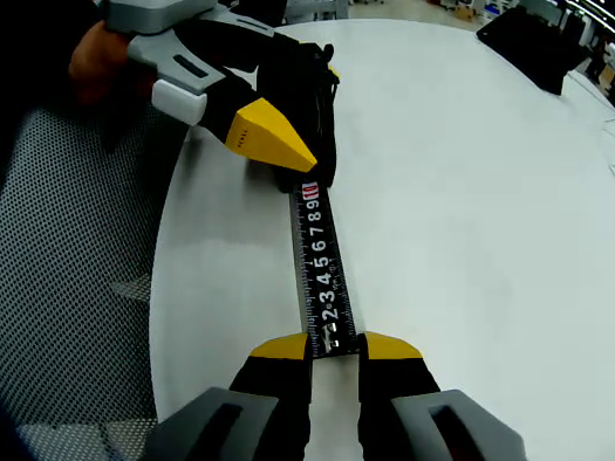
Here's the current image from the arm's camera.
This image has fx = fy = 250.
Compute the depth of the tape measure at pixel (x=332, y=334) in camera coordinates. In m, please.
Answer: 0.105m.
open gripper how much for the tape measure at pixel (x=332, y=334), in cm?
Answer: 2.2cm.
